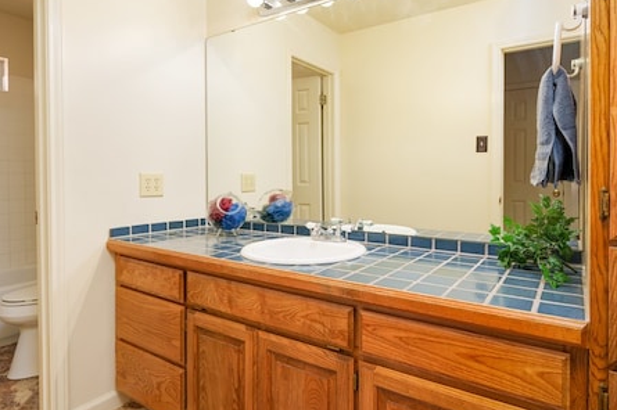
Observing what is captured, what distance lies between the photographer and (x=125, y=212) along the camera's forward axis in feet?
6.26

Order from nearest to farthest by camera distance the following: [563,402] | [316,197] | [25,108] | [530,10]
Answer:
1. [563,402]
2. [530,10]
3. [316,197]
4. [25,108]

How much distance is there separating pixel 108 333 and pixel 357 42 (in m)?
1.73

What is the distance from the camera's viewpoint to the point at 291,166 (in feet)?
6.40

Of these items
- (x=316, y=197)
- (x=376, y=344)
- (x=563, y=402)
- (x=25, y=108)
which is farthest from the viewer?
(x=25, y=108)

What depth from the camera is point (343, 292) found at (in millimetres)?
1083

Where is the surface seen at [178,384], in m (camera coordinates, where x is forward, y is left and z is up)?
(1.60, 0.50, -0.69)

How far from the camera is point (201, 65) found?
7.19 feet

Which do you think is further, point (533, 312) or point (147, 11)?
point (147, 11)

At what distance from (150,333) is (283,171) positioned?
0.92m

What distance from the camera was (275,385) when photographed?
1.28 metres

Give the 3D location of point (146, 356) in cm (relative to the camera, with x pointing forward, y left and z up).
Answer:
(173, 67, -63)

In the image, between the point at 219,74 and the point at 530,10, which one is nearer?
the point at 530,10

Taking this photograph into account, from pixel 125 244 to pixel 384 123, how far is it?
123cm

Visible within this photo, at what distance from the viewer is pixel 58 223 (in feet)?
5.52

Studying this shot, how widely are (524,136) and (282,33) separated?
123cm

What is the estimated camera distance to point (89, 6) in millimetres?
1723

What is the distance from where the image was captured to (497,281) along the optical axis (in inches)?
42.1

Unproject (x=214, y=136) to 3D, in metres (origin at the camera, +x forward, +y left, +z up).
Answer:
(2.22, 0.52, 0.38)

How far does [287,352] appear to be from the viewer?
4.03 feet

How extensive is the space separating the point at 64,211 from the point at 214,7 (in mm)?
1284

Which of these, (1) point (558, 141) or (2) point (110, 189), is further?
(2) point (110, 189)

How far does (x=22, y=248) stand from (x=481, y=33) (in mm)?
3403
